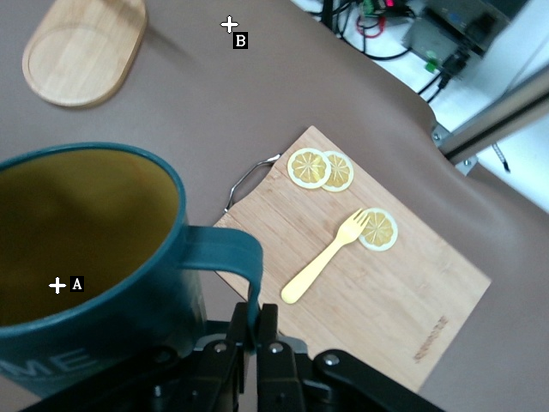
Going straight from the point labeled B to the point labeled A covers 0.494m.
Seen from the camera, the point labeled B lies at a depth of 0.517m.
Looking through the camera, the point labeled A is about 0.143m away.
